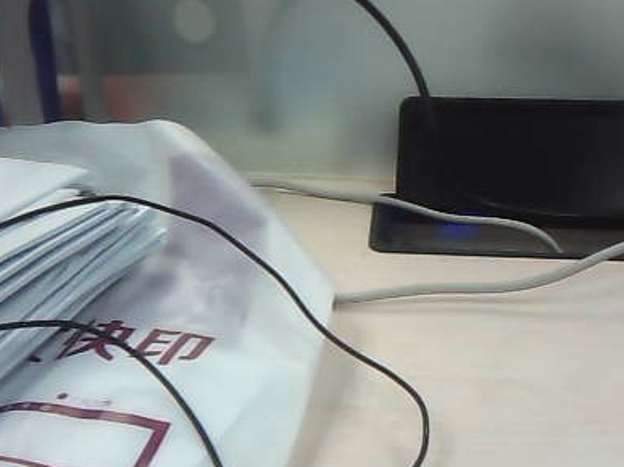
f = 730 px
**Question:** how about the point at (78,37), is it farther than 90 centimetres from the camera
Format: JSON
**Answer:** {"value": false}

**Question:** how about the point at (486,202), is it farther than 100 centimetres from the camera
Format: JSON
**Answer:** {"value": false}

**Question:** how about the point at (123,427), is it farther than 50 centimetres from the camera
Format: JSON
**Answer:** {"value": false}

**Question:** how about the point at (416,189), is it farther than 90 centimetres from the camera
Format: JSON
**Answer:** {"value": false}

